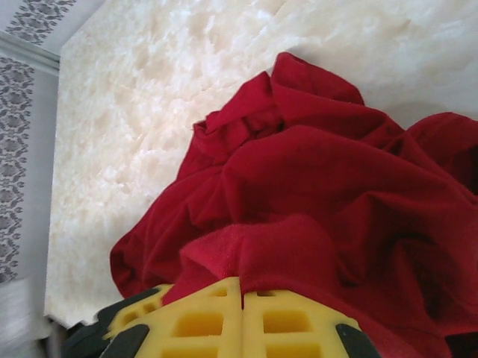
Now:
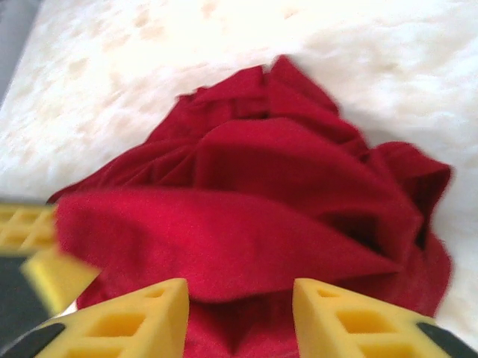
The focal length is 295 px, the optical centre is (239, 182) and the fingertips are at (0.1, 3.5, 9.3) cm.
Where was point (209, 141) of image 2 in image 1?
[230, 169]
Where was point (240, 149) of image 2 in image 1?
[263, 169]
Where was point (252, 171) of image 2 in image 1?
[281, 187]
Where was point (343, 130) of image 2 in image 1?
[367, 116]
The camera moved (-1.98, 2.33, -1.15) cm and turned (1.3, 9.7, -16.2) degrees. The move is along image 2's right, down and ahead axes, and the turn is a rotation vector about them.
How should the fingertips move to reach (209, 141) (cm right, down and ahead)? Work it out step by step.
In image 1: (230, 169)
Lens distortion: small
With the camera's turn undone = (230, 169) rotated by (-1.3, -9.7, 16.2) degrees = (183, 166)
Parallax in x = 183 - 209 = -26 px
Pixels from centre = 183 - 239 = -56 px
Depth = (focal length · move right - pixels from centre · move ahead) / parallax = (295 · (-1.98) - (-56) · (-1.15)) / (-26) = (-584.1 - 64.4) / (-26) = -648.5 / (-26) = 24.9 cm
Right of the camera = (x - centre x) · depth / focal length = (209 - 239) · 24.9 / 295 = -2.5 cm
Down from the camera = (y - centre y) · depth / focal length = (141 - 182) · 24.9 / 295 = -3.5 cm
Offset = (right, down, depth) - fingertips = (-2.5, -3.5, 24.9) - (0.1, 3.5, 9.3) = (-2.6, -7.0, 15.6) cm
Is that point where the fingertips would close? no
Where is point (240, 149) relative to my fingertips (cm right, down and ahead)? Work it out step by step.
In image 1: (263, 169)
Lens distortion: small
With the camera's turn undone = (263, 169) rotated by (-1.3, -9.7, 16.2) degrees = (215, 176)
Parallax in y = 176 - 149 = 27 px
Pixels from centre = 176 - 182 = -6 px
Depth = (focal length · move down - pixels from centre · move ahead) / parallax = (295 · 2.33 - (-6) · (-1.15)) / 27 = (687.35 - 6.9) / 27 = 680.45 / 27 = 25.2 cm
Right of the camera = (x - centre x) · depth / focal length = (240 - 239) · 25.2 / 295 = 0.1 cm
Down from the camera = (y - centre y) · depth / focal length = (149 - 182) · 25.2 / 295 = -2.8 cm
Offset = (right, down, depth) - fingertips = (0.1, -2.8, 25.2) - (0.1, 3.5, 9.3) = (0.0, -6.3, 15.9) cm
Is that point where the fingertips would close? no
